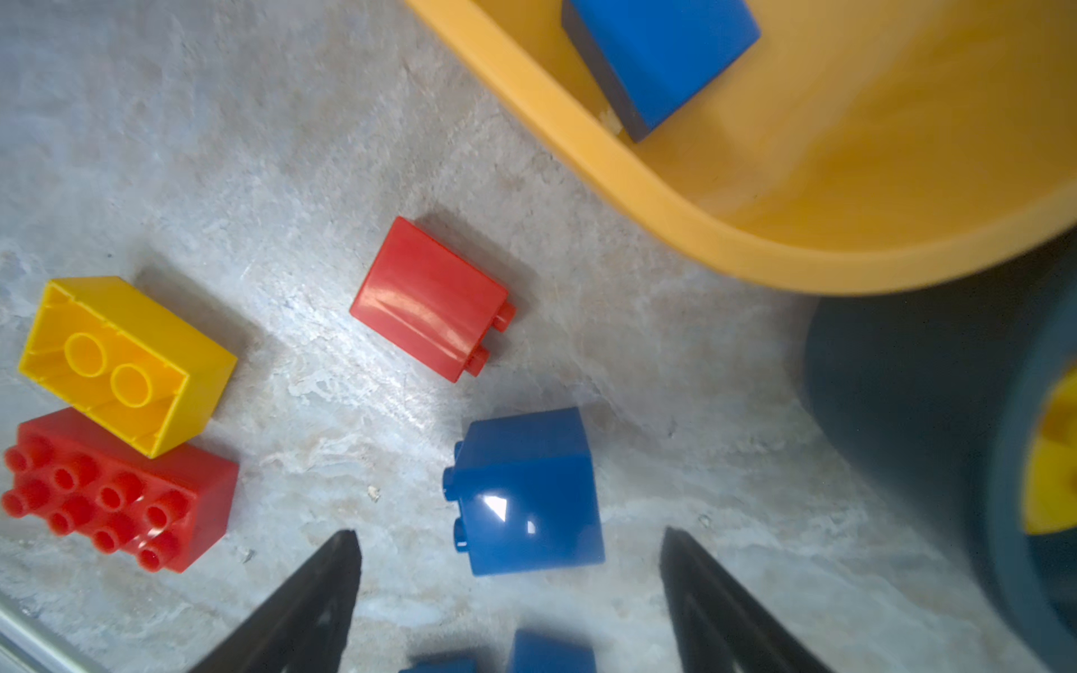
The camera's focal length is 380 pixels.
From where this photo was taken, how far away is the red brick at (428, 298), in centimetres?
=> 11.1 cm.
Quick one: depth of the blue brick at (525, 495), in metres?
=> That's 0.105 m.
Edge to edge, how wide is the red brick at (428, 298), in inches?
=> I'd say 1.5 in.
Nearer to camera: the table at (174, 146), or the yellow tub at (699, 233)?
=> the yellow tub
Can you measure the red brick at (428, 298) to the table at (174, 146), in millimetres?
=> Straight line: 99 mm.
